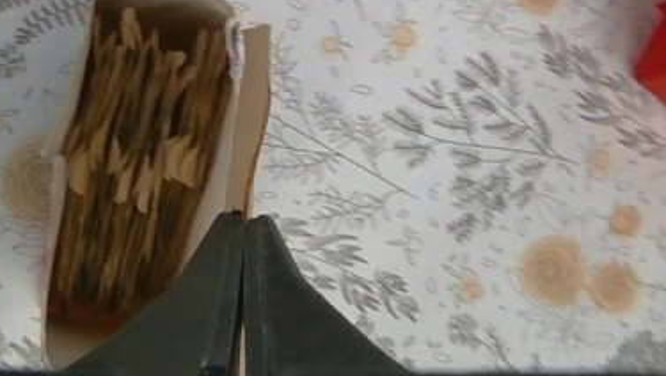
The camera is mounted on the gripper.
### camera to the spot at (572, 313) longer than camera to the spot at (135, 268)?
yes

### Next, the distance between the spot at (135, 274) and the spot at (187, 86). [inches]
3.1 inches

### what's the real distance the spot at (66, 229) to the spot at (556, 61)
[inches]
11.7 inches

### Is it the case that the spot at (556, 61) is closer to the camera than the spot at (135, 274)?
no

